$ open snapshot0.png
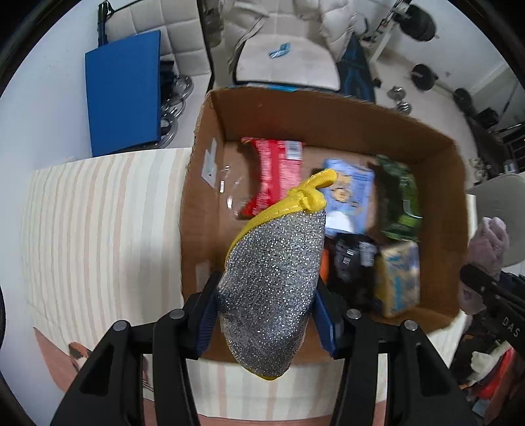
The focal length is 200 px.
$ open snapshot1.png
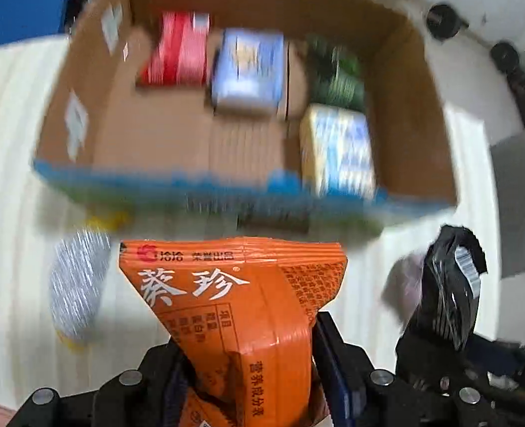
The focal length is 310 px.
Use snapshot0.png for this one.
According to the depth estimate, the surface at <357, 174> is 21.4 centimetres from the camera.
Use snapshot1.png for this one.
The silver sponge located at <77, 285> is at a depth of 22.8 centimetres.
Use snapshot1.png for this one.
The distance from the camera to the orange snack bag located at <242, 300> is 7.9 centimetres.
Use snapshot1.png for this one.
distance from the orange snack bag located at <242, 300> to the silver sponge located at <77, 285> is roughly 21.8 centimetres
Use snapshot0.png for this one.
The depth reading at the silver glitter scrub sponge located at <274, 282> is 8.8 centimetres.
